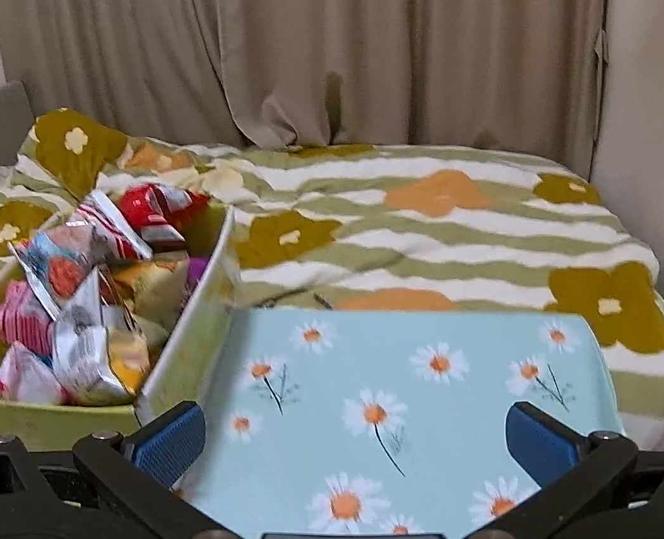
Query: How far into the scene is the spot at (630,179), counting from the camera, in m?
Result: 1.170 meters from the camera.
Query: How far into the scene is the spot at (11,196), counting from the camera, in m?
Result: 1.137 meters from the camera.
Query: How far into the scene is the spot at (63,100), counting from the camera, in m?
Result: 1.493 meters from the camera.
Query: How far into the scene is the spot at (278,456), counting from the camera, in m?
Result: 0.390 meters from the camera.
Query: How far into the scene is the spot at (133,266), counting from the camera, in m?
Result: 0.400 meters from the camera.
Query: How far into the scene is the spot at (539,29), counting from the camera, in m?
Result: 1.256 meters from the camera.
